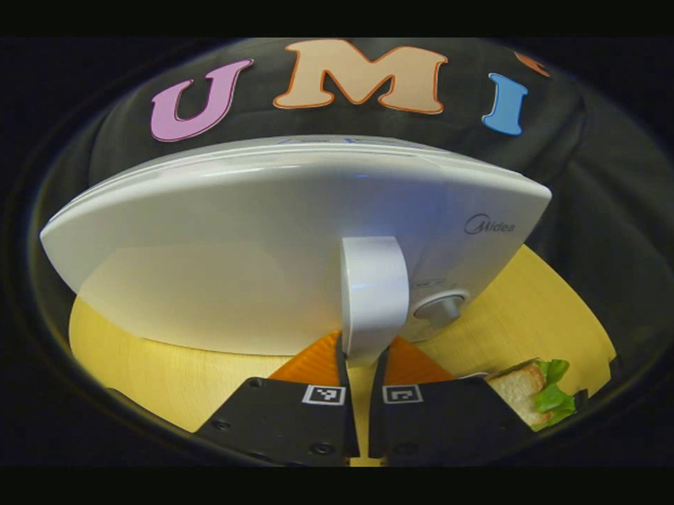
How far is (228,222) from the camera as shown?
8.2 centimetres

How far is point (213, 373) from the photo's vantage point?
0.184 meters

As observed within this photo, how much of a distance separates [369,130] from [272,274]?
0.437m

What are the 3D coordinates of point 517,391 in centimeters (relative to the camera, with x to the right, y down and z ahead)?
(14.7, 13.5, 10.6)

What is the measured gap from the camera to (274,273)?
10.4cm

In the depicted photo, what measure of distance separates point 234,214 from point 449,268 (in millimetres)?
107

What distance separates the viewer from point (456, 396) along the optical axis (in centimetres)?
6.1

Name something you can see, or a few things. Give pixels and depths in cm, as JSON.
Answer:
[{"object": "microwave", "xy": [250, 231], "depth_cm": 8.5}, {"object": "upright white door handle", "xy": [373, 301], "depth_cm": 7.4}]

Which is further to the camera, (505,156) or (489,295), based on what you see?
(505,156)

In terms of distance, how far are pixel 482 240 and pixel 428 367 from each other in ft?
0.258

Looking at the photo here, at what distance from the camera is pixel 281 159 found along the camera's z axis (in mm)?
68

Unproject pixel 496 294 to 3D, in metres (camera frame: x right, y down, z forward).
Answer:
(0.261, 0.080, 0.296)

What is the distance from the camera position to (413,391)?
70mm

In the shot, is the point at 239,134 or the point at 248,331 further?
the point at 239,134

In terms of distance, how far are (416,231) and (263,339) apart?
5.90 inches

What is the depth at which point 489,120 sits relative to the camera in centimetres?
33.4

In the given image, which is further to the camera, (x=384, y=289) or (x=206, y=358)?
(x=206, y=358)

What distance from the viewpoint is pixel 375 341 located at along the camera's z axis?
89mm
